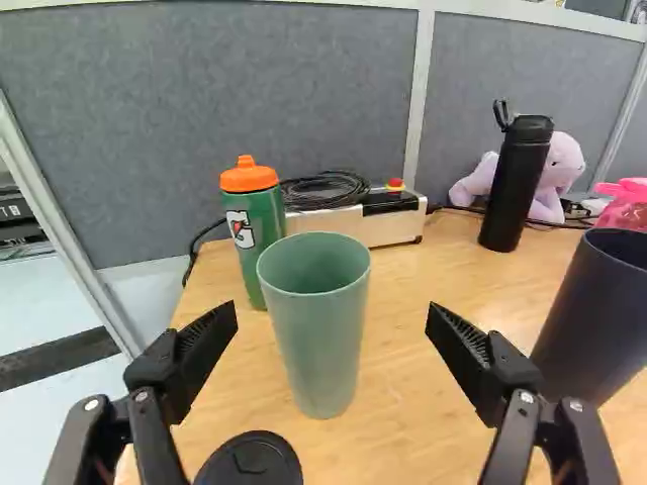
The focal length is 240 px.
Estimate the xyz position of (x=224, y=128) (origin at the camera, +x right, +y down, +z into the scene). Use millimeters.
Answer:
(-239, -274, 531)

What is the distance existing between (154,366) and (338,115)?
24.22 inches

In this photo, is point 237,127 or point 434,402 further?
point 237,127

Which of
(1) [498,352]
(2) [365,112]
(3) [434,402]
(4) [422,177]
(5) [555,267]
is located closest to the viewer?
(1) [498,352]

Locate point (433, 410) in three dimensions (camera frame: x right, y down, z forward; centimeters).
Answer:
(10.2, 16.2, 24.4)

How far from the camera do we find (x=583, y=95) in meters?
0.735

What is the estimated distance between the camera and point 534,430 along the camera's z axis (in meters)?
0.089

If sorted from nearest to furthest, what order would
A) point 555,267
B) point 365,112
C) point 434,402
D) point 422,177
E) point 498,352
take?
point 498,352
point 434,402
point 555,267
point 365,112
point 422,177

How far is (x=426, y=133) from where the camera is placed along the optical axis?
657 mm

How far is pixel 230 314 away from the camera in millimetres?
169

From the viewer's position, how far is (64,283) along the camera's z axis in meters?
1.646

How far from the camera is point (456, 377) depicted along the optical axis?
0.140 meters

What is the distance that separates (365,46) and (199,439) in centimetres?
73.2

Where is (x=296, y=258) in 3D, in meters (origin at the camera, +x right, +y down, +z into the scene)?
(-0.034, 0.005, 0.229)

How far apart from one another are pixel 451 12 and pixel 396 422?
31.66 inches

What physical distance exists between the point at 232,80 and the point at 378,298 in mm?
526

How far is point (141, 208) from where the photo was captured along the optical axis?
0.554 metres

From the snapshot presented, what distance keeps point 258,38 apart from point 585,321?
66.4 cm

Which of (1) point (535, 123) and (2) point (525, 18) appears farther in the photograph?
(2) point (525, 18)

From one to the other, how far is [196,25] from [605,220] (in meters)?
0.785

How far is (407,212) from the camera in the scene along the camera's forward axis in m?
0.495

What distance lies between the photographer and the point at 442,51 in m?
0.570

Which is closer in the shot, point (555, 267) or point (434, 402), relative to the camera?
point (434, 402)
